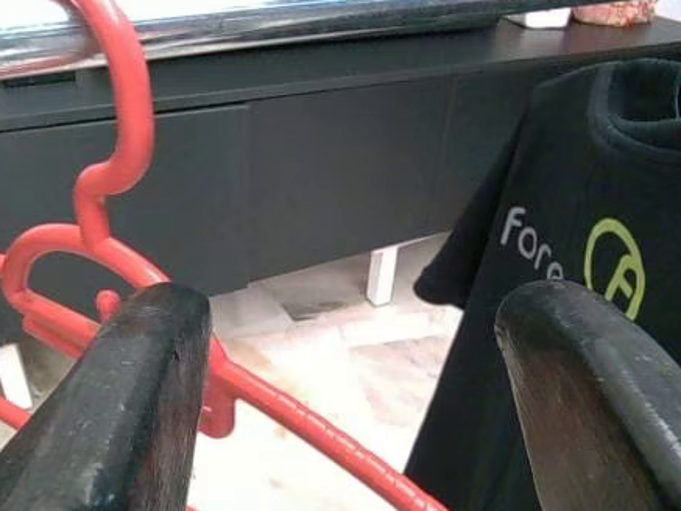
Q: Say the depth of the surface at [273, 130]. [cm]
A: About 88.6 centimetres from the camera.
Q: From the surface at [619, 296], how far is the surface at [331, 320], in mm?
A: Close to 927 millimetres.
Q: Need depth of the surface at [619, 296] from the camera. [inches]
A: It's roughly 14.2 inches from the lens.
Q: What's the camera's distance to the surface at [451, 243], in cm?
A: It's 55.4 centimetres away.
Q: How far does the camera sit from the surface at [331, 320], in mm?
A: It's 1264 millimetres away.
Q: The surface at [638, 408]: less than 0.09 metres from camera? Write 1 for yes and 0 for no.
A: 1
